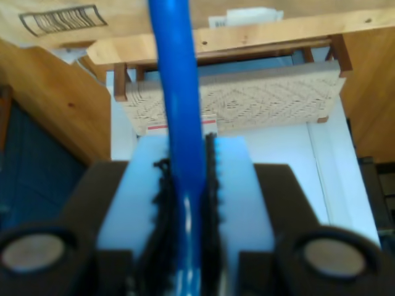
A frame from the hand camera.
[request] How far does the point at (x=330, y=59) lie from the point of view of this shot?
[reply] 1.48 meters
[request] Estimate, in the real 3D scene, the distance from the point at (x=46, y=144) to the point at (x=23, y=85).
[reply] 0.47 meters
[request] Along the optical axis, what's the offset from the point at (x=23, y=85) to the point at (x=104, y=147)?
[reply] 0.70 meters
[request] Between the point at (x=46, y=144) and the point at (x=332, y=216), which is nearer the lens?
[reply] the point at (x=332, y=216)
[request] Would the point at (x=274, y=124) be more than 3 meters from the camera in this shot? (Y/N)
[reply] N
[request] What's the distance between the point at (x=274, y=124) and the point at (x=330, y=59)?
[reply] 0.41 meters
[request] For this image, determine the depth of the point at (x=30, y=109).
[reply] 2.24 meters
[request] Work out how far the point at (x=30, y=109) is from the point at (x=104, y=147).
[reply] 0.62 meters
